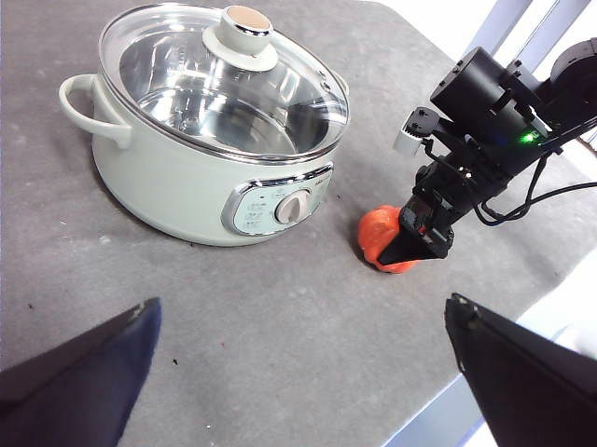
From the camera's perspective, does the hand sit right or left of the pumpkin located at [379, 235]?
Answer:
left
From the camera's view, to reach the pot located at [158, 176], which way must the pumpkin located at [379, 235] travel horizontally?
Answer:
left
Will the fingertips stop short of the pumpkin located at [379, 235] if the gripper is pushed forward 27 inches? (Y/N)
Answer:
N
